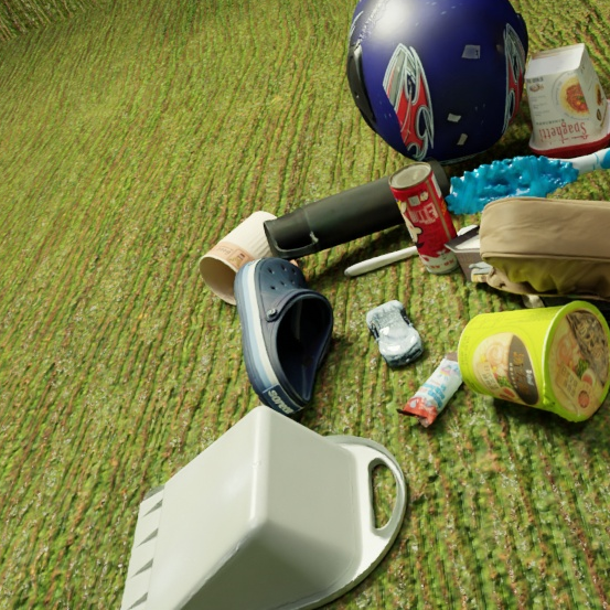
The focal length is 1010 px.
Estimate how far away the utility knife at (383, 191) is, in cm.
143.2
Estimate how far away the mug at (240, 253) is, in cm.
133.9
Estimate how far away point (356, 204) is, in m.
1.28
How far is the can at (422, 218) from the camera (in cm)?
121.8
